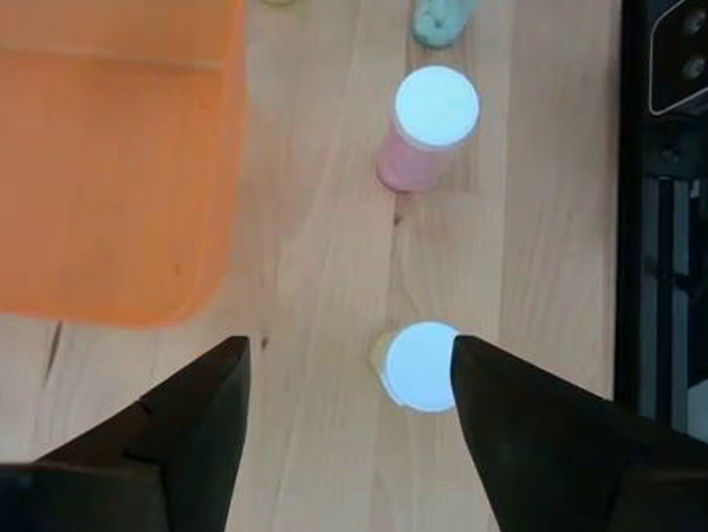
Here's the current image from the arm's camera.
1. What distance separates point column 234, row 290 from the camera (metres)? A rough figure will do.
0.21 m
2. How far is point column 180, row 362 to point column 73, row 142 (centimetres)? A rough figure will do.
11 cm
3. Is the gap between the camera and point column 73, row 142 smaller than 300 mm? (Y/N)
Y
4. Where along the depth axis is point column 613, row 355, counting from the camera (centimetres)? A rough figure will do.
23 cm
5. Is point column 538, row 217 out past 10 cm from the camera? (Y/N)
Y
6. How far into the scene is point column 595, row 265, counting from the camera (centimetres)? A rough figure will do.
23 cm
